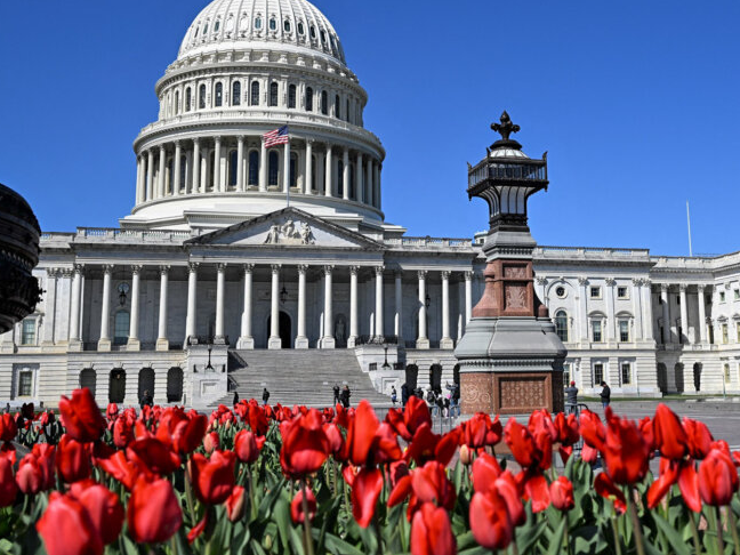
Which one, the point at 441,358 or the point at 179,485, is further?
the point at 441,358

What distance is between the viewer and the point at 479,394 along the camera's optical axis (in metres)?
15.0

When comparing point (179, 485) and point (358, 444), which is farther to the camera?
point (179, 485)

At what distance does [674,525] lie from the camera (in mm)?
5537

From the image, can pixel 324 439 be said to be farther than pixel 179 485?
No

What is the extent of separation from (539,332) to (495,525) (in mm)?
12618

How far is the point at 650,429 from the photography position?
14.9ft

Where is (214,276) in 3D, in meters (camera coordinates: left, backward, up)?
(13.71, -77.81, 0.09)

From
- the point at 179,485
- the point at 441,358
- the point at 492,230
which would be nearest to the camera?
the point at 179,485

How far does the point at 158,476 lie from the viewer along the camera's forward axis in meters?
4.17

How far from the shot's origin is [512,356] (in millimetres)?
14890

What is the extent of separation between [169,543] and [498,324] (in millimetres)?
11335

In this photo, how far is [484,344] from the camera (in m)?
15.2

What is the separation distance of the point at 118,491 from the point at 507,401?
9.02 m

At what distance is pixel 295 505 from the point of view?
4616mm

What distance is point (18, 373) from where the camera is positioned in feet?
250

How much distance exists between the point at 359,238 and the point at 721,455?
2811 inches

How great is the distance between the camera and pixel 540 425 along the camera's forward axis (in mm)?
5301

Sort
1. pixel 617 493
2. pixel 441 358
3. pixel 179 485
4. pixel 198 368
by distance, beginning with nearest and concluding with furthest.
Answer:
pixel 617 493 < pixel 179 485 < pixel 198 368 < pixel 441 358

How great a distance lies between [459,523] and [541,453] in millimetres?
1645

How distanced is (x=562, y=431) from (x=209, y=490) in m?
2.67

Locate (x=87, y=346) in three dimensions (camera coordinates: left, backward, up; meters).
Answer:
(23.59, -75.16, -5.75)

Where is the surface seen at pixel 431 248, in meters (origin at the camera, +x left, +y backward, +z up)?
(-5.76, -79.31, 2.71)
